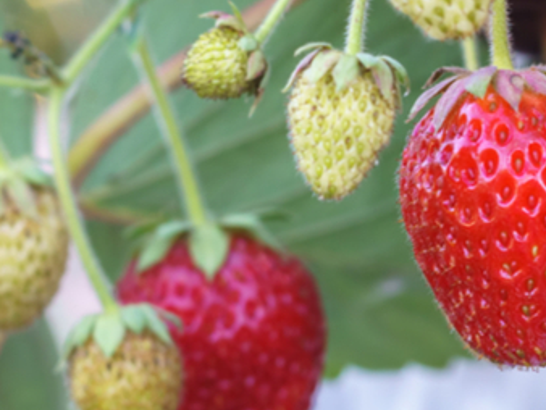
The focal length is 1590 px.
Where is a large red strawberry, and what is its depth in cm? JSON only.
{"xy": [514, 207], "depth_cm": 21.7}
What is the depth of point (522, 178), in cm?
21.7
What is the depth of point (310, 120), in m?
0.22
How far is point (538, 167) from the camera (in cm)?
21.8
